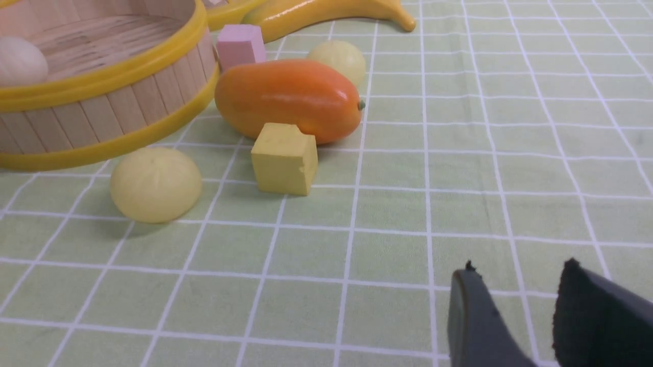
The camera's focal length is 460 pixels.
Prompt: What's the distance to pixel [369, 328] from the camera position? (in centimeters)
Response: 24.5 cm

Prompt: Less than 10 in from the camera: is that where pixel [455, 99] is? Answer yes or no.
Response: No

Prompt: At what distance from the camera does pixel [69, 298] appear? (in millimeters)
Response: 274 mm

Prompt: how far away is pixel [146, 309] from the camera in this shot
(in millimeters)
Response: 264 mm

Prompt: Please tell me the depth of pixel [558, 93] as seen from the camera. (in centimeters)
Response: 39.8 cm

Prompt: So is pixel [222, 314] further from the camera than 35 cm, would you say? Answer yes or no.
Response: No

